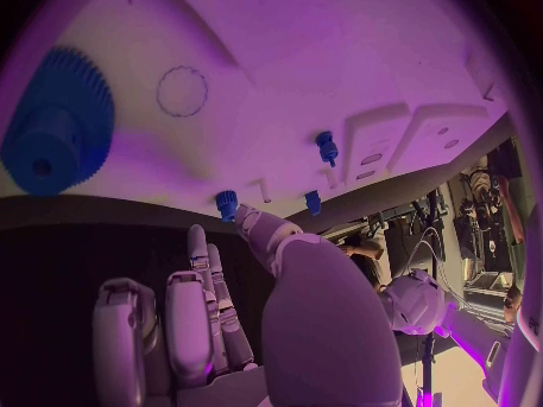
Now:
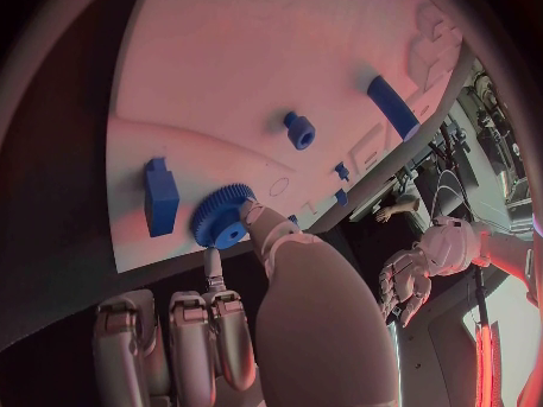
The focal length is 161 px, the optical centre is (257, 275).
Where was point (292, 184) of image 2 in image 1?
[224, 112]
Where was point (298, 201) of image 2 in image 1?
[241, 166]
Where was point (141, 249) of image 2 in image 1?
out of view
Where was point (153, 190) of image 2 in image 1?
moved
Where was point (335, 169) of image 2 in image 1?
[317, 139]
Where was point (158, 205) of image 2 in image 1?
moved
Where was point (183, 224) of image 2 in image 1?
out of view
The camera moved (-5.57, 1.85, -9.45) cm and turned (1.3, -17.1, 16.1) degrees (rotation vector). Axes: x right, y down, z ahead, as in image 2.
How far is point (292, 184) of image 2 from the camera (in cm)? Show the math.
In image 1: (224, 112)
Lens distortion: too large to triangulate
Depth ~ 17.1 cm
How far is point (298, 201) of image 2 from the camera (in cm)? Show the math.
In image 1: (241, 166)
Lens distortion: too large to triangulate
Depth ~ 21.9 cm
